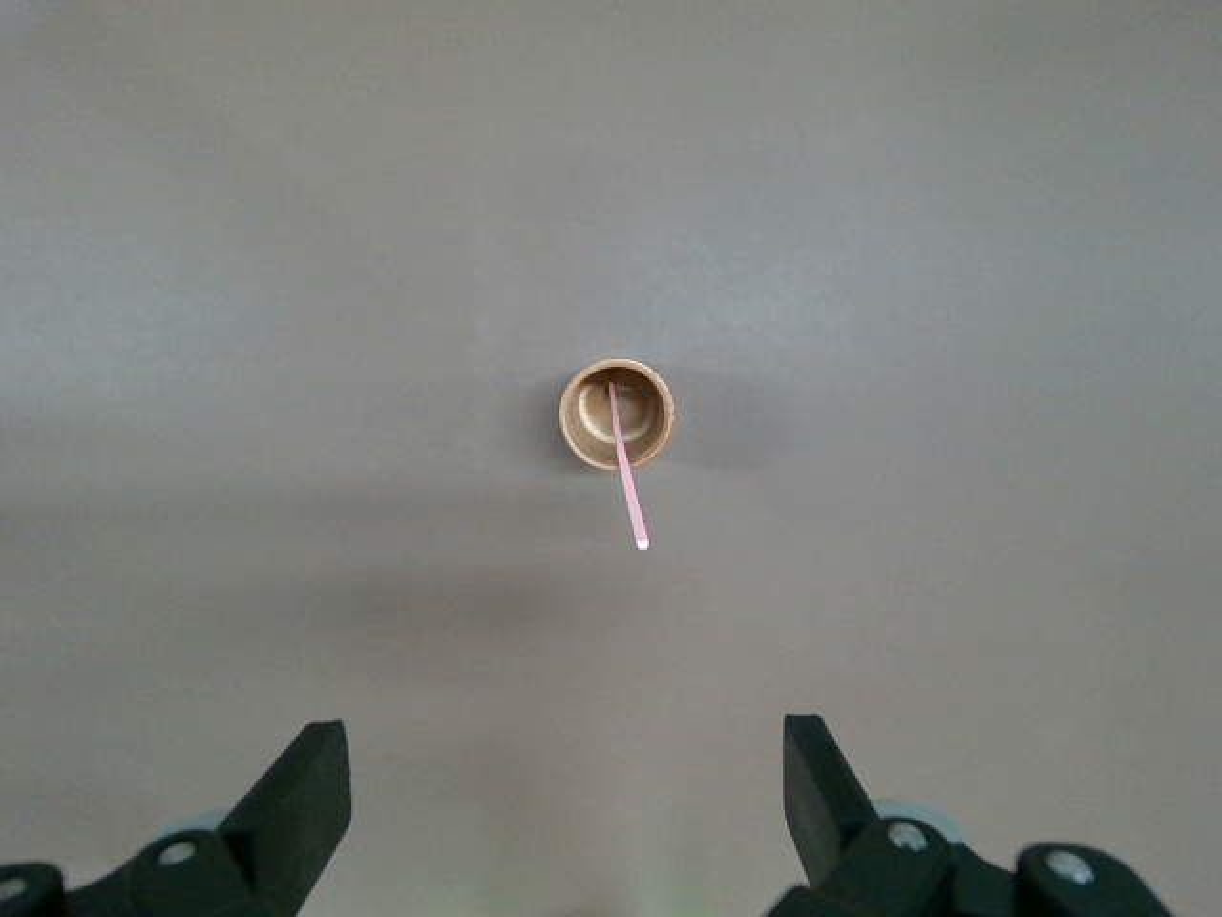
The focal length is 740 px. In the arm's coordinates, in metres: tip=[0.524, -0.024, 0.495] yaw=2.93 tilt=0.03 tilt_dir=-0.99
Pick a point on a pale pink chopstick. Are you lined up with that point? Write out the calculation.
Pale pink chopstick: pixel (621, 453)
Going straight down, the gripper lands at: (609, 474)
Error right in the picture ≈ 0.012 m
Error up in the picture ≈ 0.027 m
Picture right, in the arm's axes = (cos(yaw), sin(yaw)) = (cos(2.93), sin(2.93)) = (-0.978, 0.210)
Picture up, in the arm's axes = (-sin(yaw), cos(yaw)) = (-0.210, -0.978)
Move = error right · picture right + error up · picture up = 0.012 · (-0.978, 0.210) + 0.027 · (-0.210, -0.978) = (-0.017, -0.024) m
New position = tip + move = (0.524, -0.024) + (-0.017, -0.024) = (0.507, -0.048) m
Distance to move = √((-0.017)² + (-0.024)²) = 0.029 m
Lined up (within 0.02 m)? 0.029 ≥ 0.02, so no
